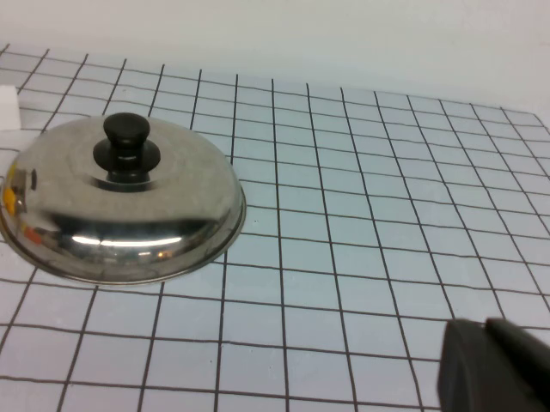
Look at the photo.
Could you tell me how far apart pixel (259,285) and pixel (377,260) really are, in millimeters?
124 millimeters
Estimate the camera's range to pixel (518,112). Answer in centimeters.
79.4 centimeters
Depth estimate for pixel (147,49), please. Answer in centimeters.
70.1 centimeters
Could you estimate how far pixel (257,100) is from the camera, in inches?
26.7 inches
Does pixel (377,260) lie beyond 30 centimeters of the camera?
yes
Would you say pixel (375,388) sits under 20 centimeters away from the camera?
no
